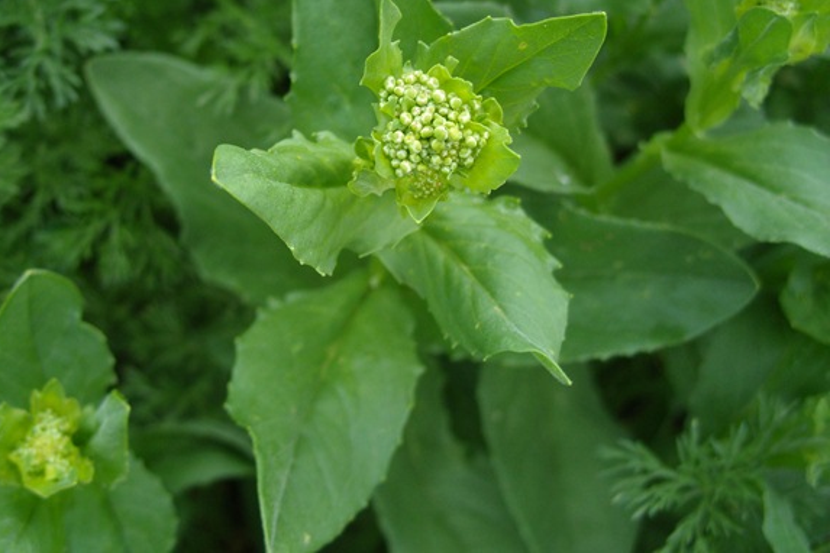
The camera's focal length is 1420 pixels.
Prompt: Hey, how wide's the flower bud cluster at (429,132)? Measure in centimeters. Digits only.
Response: 1.5

Prompt: Who is nearer to the camera, the flower bud cluster at (429,132) or the leafy bract at (349,6)?
Response: flower bud cluster

Prompt: Not the pixel distance, the real one: how far is the flower bud cluster at (429,132) from the leafy bract at (349,6)? Measure in centimeters. Digits only.
Response: 3.4

